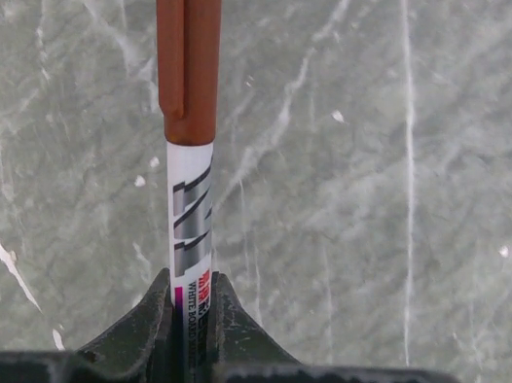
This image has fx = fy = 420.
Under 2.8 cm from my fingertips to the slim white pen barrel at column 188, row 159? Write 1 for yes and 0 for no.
0

